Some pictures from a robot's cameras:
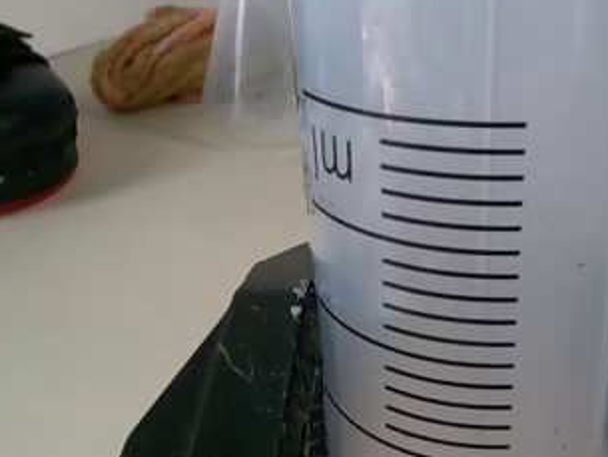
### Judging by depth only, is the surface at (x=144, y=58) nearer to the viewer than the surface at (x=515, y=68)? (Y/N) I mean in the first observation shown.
N

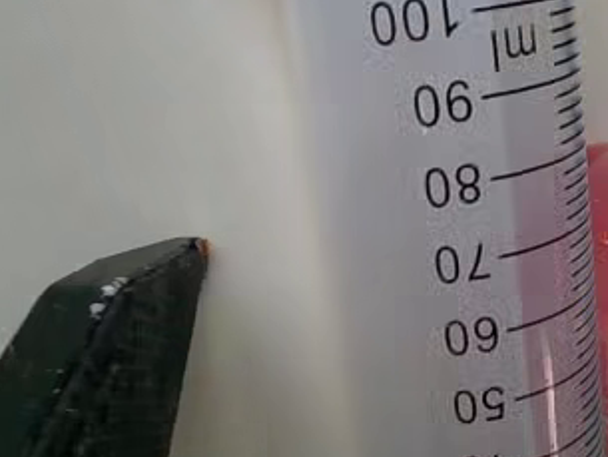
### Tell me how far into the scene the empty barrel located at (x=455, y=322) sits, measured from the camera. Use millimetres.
87 millimetres

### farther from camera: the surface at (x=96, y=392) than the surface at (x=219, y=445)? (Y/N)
N

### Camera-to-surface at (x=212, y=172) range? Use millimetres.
101 millimetres

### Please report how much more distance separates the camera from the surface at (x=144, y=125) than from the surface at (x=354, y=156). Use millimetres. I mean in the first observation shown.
461 millimetres

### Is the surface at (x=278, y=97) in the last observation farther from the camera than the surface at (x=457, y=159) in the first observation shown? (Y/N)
Y

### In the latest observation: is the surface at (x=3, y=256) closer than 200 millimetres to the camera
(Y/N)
Y

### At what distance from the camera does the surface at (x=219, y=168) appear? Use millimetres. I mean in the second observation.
101 millimetres

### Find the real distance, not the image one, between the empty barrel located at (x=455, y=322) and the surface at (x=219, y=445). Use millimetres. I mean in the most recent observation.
36 millimetres

